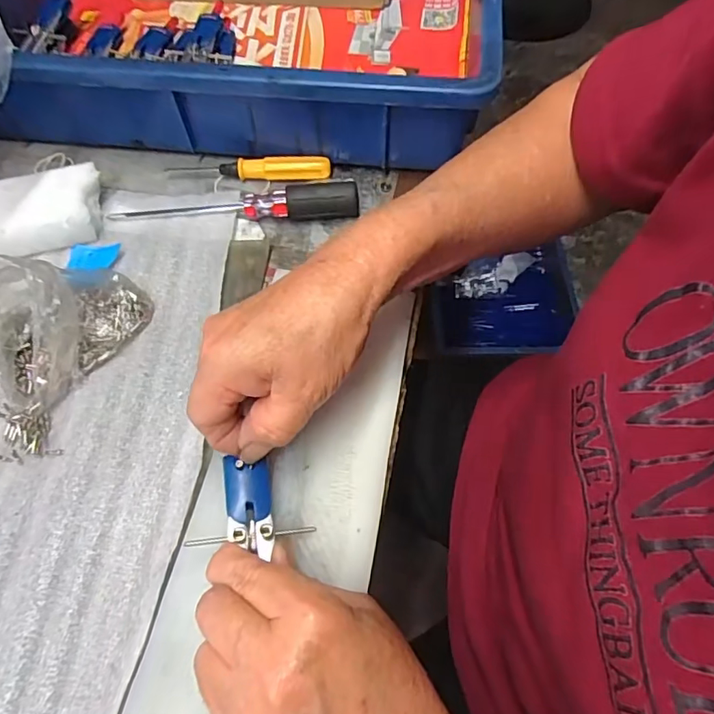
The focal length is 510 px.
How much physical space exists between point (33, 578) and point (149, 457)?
77mm

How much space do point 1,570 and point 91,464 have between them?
6.3 centimetres

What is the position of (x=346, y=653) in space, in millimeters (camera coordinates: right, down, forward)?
(-4, 105, 177)

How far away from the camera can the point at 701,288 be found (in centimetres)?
17.5

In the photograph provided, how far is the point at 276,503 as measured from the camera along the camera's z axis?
0.255m

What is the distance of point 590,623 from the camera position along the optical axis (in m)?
0.199

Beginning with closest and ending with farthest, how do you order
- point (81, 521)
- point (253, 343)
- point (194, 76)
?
point (253, 343)
point (81, 521)
point (194, 76)

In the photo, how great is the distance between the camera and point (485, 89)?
0.312m

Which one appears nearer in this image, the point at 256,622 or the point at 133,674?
the point at 256,622

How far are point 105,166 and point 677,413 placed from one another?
0.417 m

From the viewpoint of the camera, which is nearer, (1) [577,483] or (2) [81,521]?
(1) [577,483]

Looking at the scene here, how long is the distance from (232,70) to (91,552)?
0.296 m

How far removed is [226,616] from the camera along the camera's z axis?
0.187m

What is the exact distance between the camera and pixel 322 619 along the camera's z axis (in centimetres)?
17.8

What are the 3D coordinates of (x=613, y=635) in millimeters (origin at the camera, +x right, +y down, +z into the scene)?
(93, 102, 185)

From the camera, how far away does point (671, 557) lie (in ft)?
0.544

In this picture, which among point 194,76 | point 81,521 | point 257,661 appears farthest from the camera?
point 194,76

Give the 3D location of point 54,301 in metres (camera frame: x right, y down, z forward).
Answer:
(-0.162, -0.030, 0.267)

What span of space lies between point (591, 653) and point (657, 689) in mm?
34

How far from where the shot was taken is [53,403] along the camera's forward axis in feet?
0.933

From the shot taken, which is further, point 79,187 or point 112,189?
point 112,189

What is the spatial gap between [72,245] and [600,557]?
0.359 metres

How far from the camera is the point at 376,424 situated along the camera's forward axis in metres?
0.279
